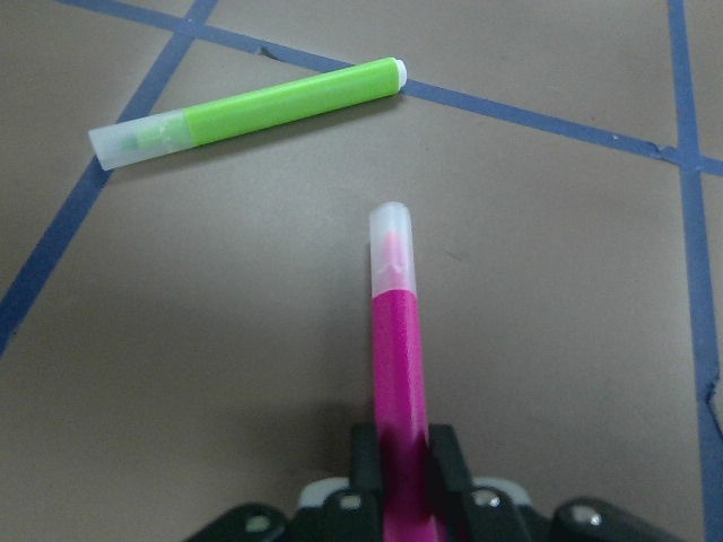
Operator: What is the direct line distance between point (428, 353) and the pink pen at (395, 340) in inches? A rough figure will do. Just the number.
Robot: 1
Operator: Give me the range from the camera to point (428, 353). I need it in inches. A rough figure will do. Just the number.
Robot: 7
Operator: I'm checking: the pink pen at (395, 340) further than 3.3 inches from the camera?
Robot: yes
